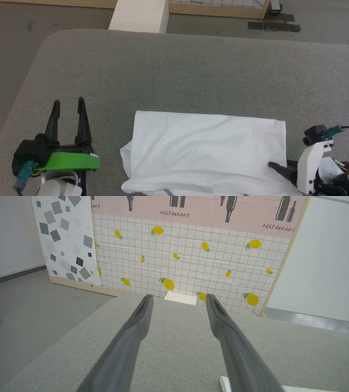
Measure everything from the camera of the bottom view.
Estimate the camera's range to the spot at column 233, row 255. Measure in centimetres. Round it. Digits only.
81
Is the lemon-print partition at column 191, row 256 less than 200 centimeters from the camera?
yep
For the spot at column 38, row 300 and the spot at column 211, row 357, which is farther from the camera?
spot at column 38, row 300
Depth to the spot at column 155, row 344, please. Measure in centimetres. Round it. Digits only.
29
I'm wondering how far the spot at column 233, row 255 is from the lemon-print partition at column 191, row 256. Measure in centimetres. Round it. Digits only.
26
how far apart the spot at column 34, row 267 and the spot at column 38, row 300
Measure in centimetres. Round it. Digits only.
67
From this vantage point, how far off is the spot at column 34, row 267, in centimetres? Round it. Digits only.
135
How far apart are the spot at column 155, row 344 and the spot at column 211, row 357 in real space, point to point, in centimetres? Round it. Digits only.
12
